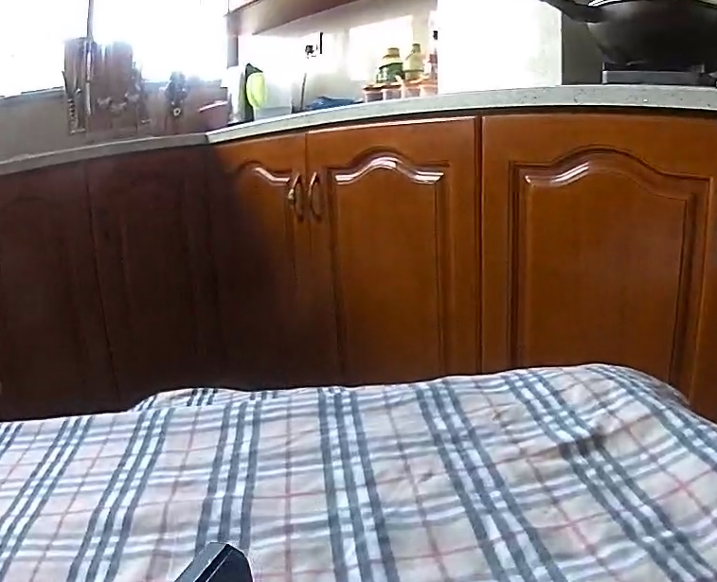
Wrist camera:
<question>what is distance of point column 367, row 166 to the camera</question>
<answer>116.0cm</answer>
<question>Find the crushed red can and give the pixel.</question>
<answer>No crushed red can in view</answer>
